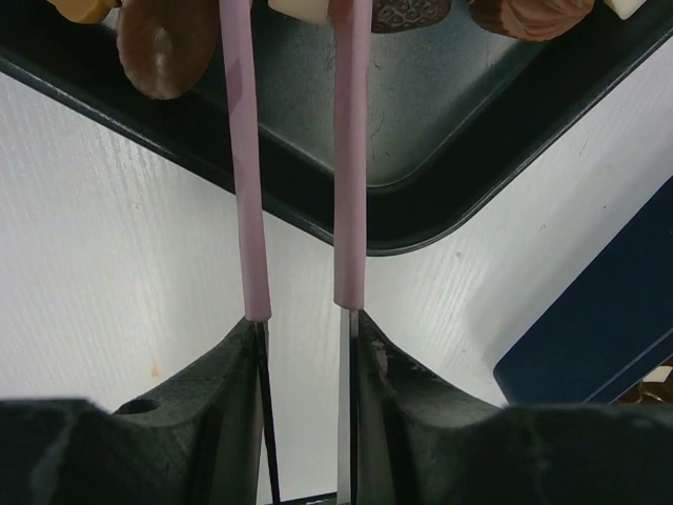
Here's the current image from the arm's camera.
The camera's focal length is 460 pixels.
Pixel x=667, y=219 is at a depth of 22.6 cm.
The actual distance between pixel x=416, y=328 and pixel x=426, y=304 is close to 2.0 cm.
Pixel x=416, y=328 sits 26.0 cm from the camera.
Pixel x=544, y=146 appears at a camera distance of 16.3 cm.
